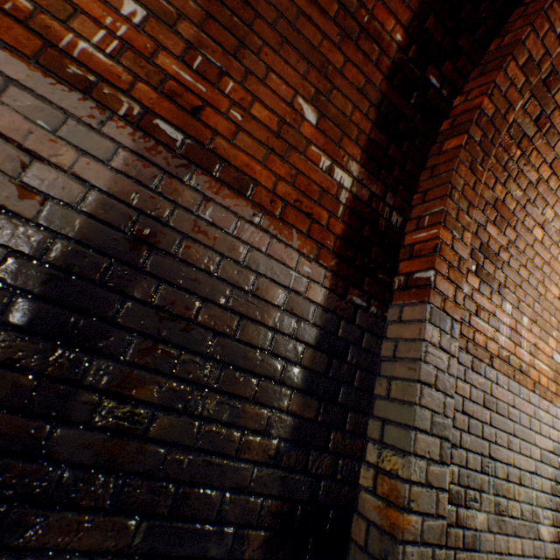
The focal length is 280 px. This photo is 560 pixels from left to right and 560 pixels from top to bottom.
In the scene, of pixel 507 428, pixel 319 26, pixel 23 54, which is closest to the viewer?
pixel 23 54

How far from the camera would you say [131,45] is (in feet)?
3.37

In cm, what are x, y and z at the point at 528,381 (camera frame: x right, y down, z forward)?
(189, 78, 213)

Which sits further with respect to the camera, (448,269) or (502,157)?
(502,157)

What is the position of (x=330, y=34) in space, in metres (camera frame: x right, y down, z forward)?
(0.26, -1.27, 1.45)

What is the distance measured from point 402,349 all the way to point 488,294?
120 centimetres

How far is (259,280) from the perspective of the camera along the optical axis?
1.14 m

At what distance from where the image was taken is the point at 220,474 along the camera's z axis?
0.93 meters

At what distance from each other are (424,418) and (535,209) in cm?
216

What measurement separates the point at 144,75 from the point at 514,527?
10.0ft

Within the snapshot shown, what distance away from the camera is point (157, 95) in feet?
3.43

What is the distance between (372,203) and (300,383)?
1031mm

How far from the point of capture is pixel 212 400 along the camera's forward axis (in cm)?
96

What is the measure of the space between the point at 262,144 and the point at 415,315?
106cm

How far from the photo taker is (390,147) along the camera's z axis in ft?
5.41

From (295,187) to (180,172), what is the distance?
51cm

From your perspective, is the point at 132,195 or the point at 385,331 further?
the point at 385,331

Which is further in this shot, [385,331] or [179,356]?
[385,331]

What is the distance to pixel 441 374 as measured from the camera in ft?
4.17

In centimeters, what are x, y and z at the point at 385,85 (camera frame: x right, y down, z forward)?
(61, -112, 161)

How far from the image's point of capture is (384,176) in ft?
5.30

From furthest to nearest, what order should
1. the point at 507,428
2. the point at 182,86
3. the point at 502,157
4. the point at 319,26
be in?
the point at 502,157, the point at 507,428, the point at 319,26, the point at 182,86

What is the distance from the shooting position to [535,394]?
7.10ft
